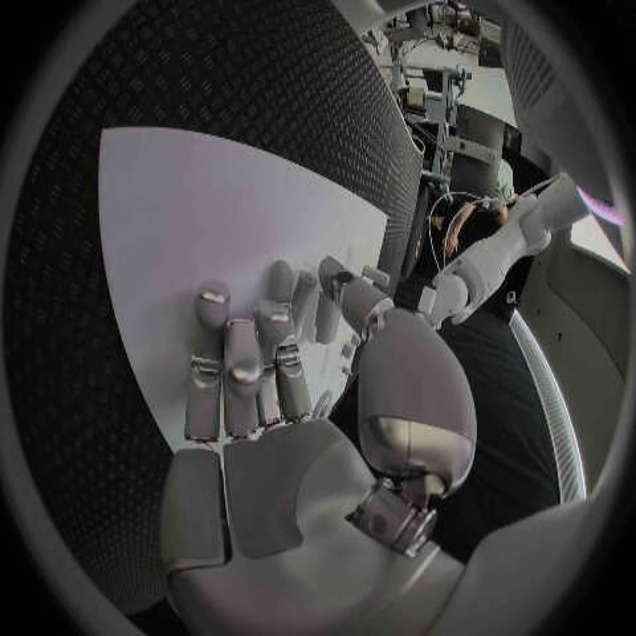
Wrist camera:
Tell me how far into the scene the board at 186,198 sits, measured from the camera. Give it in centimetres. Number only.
6.8
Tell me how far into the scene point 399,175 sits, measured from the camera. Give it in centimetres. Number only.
32.2
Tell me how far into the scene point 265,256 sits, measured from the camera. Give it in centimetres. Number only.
12.2
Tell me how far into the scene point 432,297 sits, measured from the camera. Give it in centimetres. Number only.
35.8
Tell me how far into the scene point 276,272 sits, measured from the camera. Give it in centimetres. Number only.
13.4
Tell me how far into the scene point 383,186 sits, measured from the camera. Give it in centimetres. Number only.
26.7
